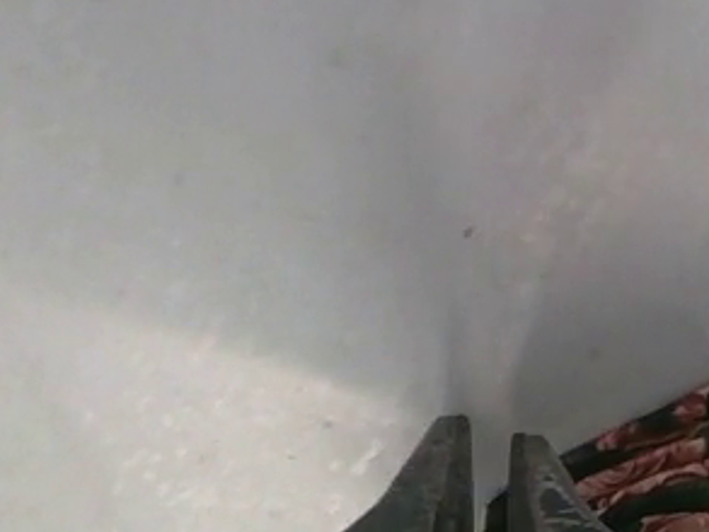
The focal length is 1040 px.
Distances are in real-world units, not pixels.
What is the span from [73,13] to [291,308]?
0.045 metres

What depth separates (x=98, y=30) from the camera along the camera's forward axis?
11.5 centimetres

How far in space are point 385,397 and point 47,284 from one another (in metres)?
0.047

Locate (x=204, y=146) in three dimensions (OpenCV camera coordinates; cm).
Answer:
(-1.7, -1.3, 12.3)

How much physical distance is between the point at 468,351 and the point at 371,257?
0.021 meters

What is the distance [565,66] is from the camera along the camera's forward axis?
11.9cm

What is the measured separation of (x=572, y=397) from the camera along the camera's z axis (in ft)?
0.490

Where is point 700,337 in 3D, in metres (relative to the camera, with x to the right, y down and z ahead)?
(0.050, 0.010, 0.144)

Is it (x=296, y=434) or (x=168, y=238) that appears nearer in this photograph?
(x=168, y=238)

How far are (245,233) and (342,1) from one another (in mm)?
32

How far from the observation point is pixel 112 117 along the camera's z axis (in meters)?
0.121

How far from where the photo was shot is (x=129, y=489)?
0.156m

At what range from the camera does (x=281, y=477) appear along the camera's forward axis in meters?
0.156

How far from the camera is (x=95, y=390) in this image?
0.144 metres

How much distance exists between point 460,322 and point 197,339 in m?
0.035

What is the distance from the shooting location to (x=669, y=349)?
0.145 metres

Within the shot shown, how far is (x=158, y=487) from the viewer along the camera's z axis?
156mm

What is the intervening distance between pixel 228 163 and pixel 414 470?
4.2 cm

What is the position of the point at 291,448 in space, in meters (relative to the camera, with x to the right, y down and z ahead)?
(-0.009, 0.027, 0.153)

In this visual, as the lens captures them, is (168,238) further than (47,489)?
No
